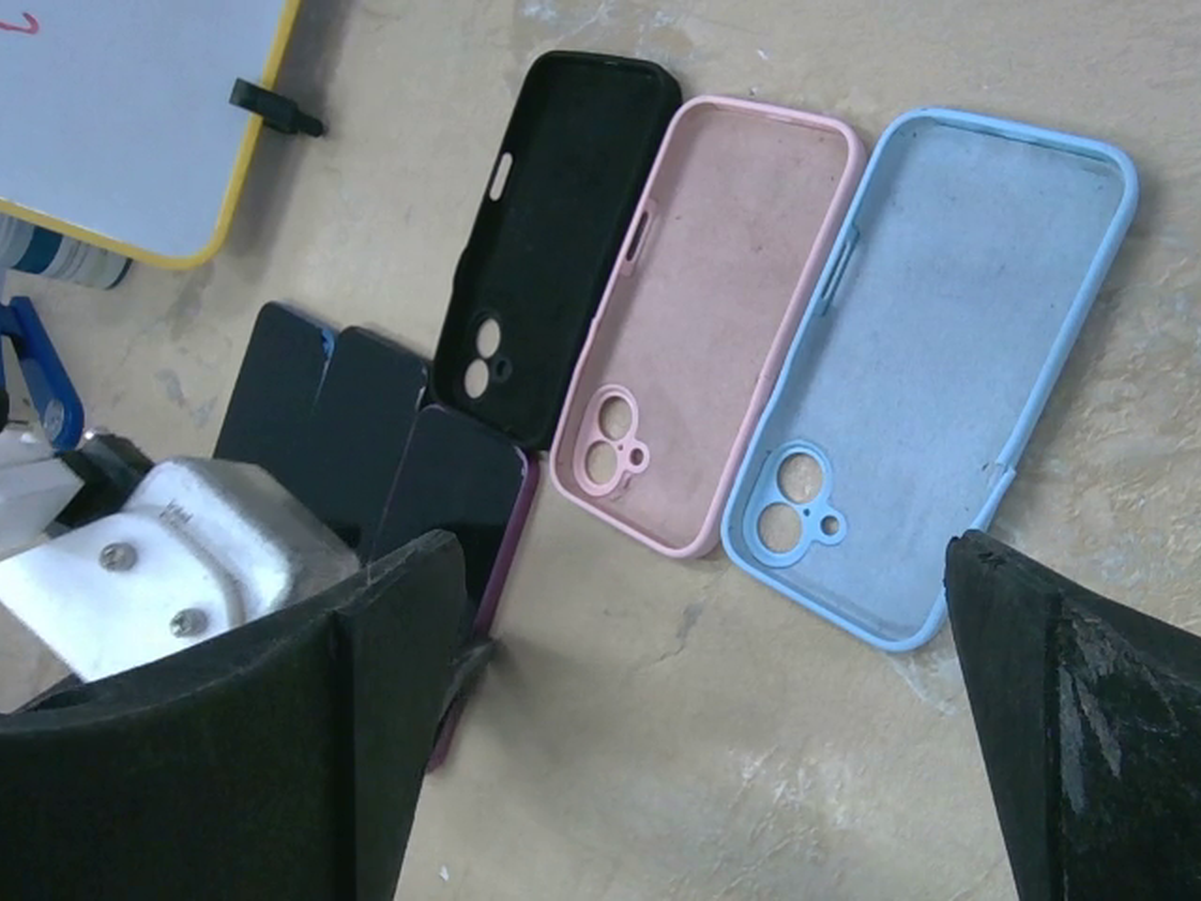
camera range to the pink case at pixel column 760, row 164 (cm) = 28
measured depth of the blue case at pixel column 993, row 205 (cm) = 23
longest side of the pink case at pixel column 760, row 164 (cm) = 15
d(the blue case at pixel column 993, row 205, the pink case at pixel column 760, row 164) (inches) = 3
